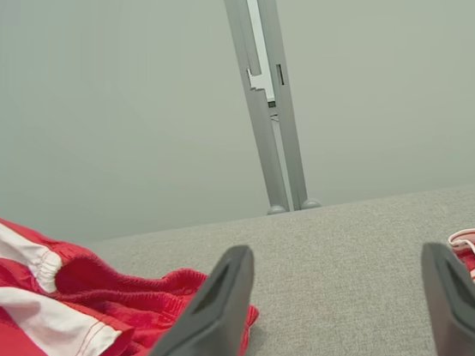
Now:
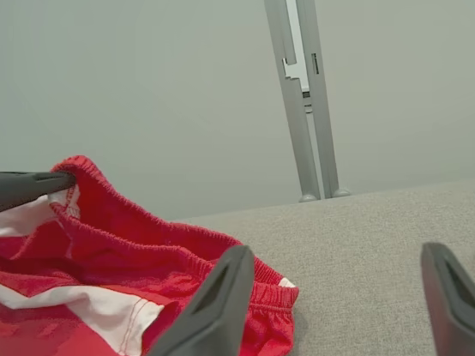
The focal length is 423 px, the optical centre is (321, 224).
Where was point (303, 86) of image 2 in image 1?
[269, 96]
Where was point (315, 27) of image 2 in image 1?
[279, 38]
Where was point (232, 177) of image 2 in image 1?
[198, 189]
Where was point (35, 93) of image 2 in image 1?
out of view
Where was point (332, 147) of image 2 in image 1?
[299, 157]
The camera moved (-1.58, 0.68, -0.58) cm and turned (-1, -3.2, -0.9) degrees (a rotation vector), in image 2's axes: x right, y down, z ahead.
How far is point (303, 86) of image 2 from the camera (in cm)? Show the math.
Match in image 1: (269, 96)
Lens distortion: small
Without the rotation = (269, 96) rotated by (1, 3.2, 0.9) degrees = (295, 88)
Parallax in x = 295 - 303 = -8 px, too small to triangulate
Depth by eye ≈ 76.9 cm
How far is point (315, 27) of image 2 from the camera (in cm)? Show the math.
Match in image 1: (279, 38)
Lens distortion: small
Without the rotation = (279, 38) rotated by (1, 3.2, 0.9) degrees = (306, 29)
Parallax in x = 306 - 315 = -9 px, too small to triangulate
Depth by eye ≈ 72.3 cm
